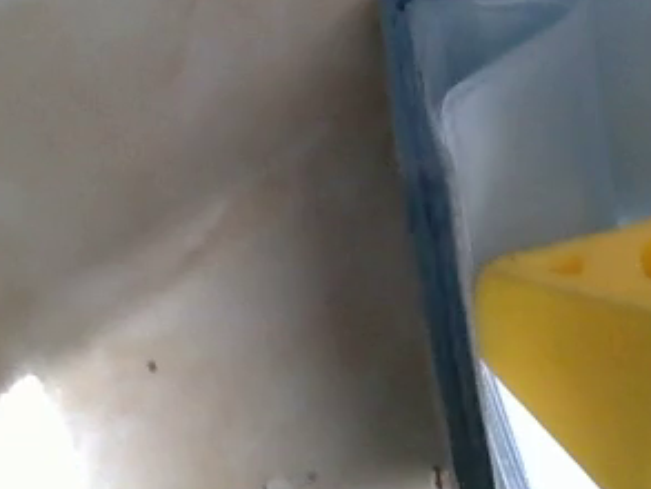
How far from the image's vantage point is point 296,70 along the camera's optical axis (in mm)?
129

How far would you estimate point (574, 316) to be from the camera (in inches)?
4.02

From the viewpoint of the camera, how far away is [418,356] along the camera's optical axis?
0.160 meters

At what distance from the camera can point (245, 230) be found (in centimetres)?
12.9

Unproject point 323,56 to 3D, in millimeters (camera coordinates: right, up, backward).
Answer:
(0, 28, -131)

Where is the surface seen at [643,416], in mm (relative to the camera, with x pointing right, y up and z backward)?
(36, -20, -97)

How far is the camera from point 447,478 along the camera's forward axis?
172mm

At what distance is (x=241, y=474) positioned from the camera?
0.138 m

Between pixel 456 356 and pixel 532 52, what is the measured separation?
46mm

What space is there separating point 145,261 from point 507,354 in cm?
5.0

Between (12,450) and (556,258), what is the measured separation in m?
0.072

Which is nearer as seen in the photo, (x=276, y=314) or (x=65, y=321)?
(x=65, y=321)

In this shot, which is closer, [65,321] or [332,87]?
[65,321]

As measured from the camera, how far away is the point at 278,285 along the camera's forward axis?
135 millimetres

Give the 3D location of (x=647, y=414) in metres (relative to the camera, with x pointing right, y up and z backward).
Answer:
(0.037, -0.019, -0.096)

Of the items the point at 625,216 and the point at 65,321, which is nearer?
the point at 65,321

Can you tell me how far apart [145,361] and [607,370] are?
0.202 feet

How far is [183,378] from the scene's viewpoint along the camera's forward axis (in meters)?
0.127

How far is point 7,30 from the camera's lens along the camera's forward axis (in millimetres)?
102

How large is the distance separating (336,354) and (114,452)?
0.132 ft
